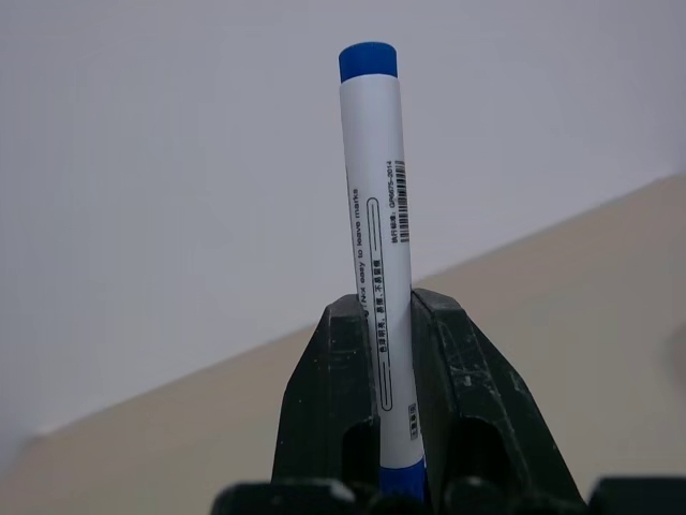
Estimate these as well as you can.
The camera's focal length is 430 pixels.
Pixel (399, 433) — depth?
Answer: 95 mm
The marker at pixel (381, 291) — depth?
Answer: 91 mm
Pixel (647, 344) — depth?
Answer: 353 mm
